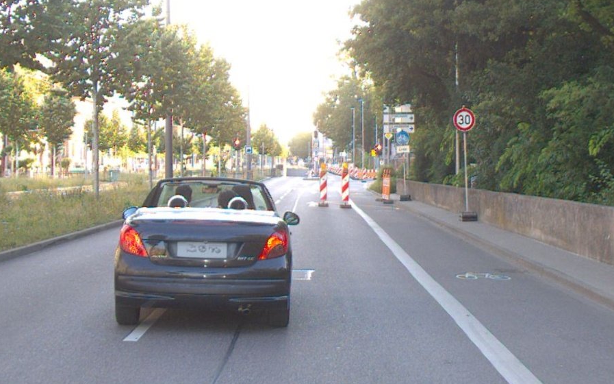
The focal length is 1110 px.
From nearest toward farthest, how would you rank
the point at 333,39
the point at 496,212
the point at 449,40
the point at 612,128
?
the point at 612,128 → the point at 496,212 → the point at 449,40 → the point at 333,39

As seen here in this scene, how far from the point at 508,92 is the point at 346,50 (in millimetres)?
21835

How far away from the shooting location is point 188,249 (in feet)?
32.1

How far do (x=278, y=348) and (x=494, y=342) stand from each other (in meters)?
1.93

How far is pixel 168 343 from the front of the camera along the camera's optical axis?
9682 mm

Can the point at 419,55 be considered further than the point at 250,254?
Yes

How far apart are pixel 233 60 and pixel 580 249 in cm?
4414

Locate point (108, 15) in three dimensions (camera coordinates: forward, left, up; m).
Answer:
(30.79, 5.51, 4.66)

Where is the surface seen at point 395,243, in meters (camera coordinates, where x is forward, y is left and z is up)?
(22.50, -1.80, -0.99)

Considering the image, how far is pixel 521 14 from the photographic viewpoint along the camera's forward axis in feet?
90.2

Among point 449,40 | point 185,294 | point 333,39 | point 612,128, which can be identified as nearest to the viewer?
point 185,294

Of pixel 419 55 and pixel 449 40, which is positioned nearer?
pixel 449 40

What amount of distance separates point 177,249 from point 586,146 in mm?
13547

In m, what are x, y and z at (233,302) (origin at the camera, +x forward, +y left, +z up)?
(9.75, 0.64, -0.92)

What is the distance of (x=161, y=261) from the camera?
9878mm

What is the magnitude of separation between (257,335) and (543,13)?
19.0 meters

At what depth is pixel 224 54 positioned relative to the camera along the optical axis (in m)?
61.0

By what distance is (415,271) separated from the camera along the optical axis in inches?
651

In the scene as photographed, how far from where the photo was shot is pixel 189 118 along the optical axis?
51.1 meters

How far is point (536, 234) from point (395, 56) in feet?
72.3

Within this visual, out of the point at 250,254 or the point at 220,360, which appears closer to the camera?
the point at 220,360

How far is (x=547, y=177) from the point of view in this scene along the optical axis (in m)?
24.5

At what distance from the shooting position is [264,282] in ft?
32.2
